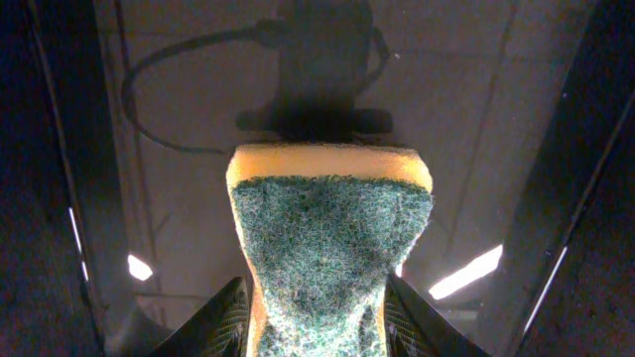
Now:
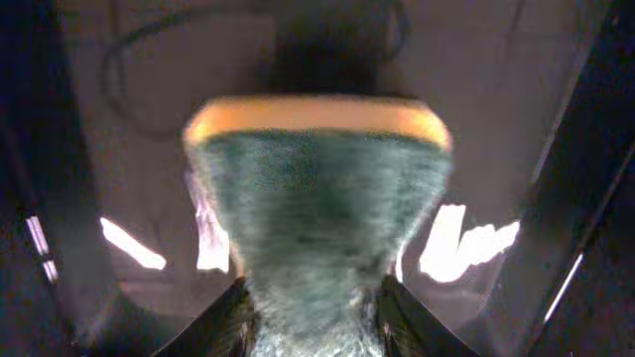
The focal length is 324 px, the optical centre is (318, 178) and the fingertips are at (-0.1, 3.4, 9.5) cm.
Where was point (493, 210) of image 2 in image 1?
[477, 235]
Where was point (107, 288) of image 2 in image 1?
[128, 304]
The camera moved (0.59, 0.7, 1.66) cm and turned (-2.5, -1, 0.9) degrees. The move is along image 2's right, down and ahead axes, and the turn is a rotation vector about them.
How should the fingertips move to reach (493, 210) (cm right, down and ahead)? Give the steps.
Match in image 1: (477, 235)
Lens distortion: small
With the camera's turn undone = (477, 235) rotated by (2.5, 1, -0.9) degrees = (484, 218)
Disparity in x = 484 - 493 = -9 px, too small to triangulate
Depth by eye: about 10.0 cm
Right of the camera = (x - centre x) * depth / focal length = (493 - 318) * 10.0 / 324 = 5.4 cm
Down from the camera = (y - centre y) * depth / focal length = (210 - 178) * 10.0 / 324 = 1.0 cm
Offset = (right, down, depth) - fingertips = (5.4, 1.0, 10.0) - (-0.1, 3.4, 9.5) = (5.5, -2.4, 0.5) cm
Between the fingers? no
